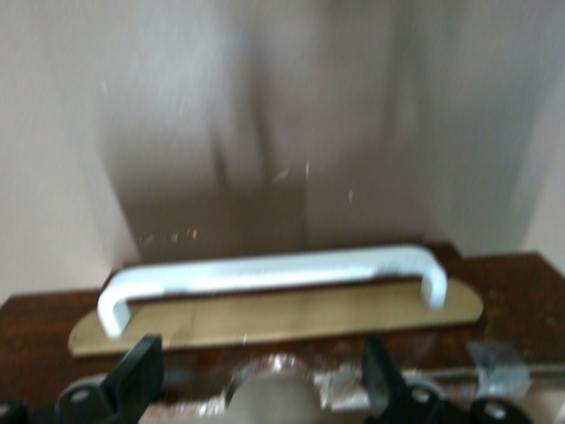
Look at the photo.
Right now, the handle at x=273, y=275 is 4.1 centimeters from the gripper tips.
